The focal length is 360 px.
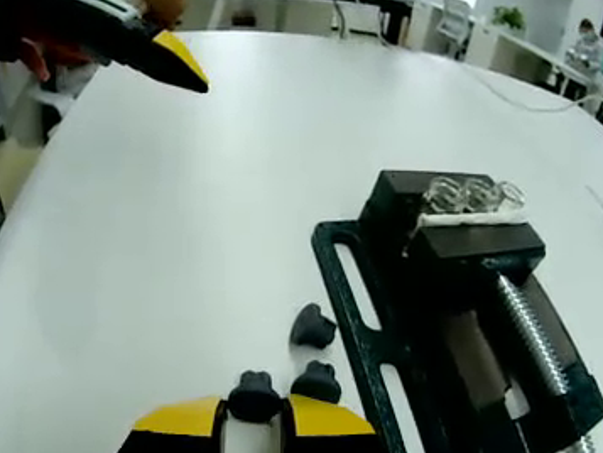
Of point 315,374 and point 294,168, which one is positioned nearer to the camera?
point 315,374

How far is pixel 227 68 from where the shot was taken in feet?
1.27

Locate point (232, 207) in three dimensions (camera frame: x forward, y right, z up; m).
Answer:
(0.203, -0.040, 0.011)

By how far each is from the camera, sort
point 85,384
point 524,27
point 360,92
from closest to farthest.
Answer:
point 85,384, point 360,92, point 524,27

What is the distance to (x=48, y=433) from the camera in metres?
0.09

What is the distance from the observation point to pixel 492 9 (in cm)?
367.1

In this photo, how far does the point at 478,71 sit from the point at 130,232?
0.77 meters

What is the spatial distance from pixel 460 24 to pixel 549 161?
13.615ft

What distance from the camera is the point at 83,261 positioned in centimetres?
15.4

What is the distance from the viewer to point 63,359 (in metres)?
0.12

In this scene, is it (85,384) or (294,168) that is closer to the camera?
(85,384)

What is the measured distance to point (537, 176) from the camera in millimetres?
324

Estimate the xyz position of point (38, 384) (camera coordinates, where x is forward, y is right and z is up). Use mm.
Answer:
(104, -103, -65)

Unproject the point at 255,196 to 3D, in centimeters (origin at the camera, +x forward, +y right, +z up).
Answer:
(21.3, -2.7, 1.8)

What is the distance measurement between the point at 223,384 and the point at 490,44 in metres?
4.00

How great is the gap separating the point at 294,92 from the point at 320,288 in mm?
248

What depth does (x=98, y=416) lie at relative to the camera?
0.10m

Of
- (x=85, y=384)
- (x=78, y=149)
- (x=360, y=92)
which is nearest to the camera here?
(x=85, y=384)

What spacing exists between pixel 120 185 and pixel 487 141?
0.36 metres

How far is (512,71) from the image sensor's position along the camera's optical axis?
10.260ft

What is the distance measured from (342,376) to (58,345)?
0.394 feet

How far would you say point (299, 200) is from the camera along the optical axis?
21.8cm
